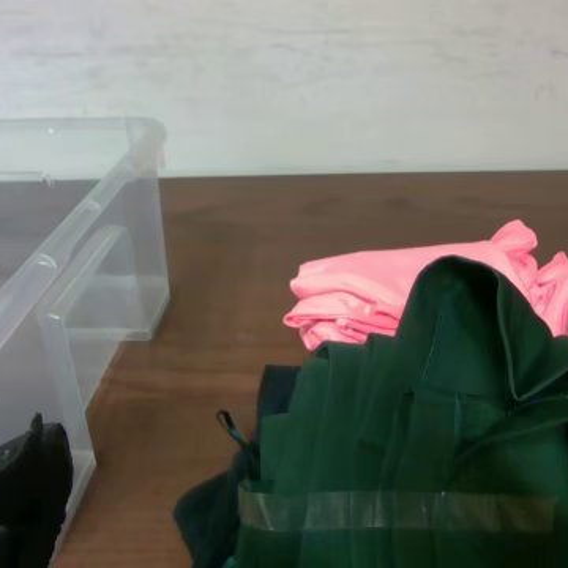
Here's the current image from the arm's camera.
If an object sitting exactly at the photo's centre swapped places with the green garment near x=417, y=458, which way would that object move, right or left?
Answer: Right
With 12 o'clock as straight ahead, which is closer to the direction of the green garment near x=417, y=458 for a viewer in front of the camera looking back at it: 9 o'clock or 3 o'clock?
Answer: 9 o'clock
